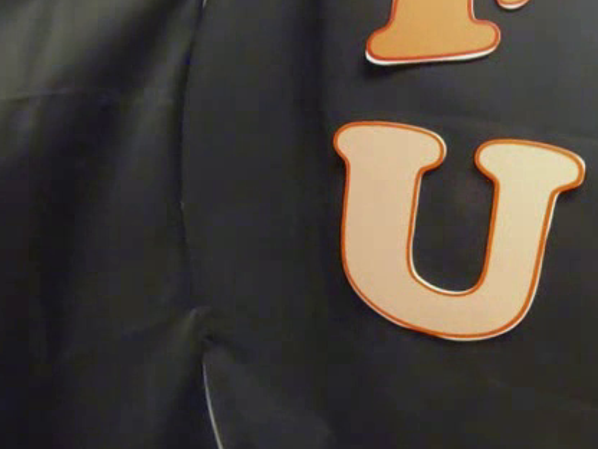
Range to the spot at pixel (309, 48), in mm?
647 millimetres

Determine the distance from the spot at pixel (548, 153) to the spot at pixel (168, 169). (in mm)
559 millimetres

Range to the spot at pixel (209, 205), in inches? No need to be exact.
29 inches

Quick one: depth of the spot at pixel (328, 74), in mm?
620 millimetres

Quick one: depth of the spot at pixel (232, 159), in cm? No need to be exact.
72 centimetres

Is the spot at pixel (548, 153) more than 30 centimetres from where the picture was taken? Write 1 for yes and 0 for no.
1

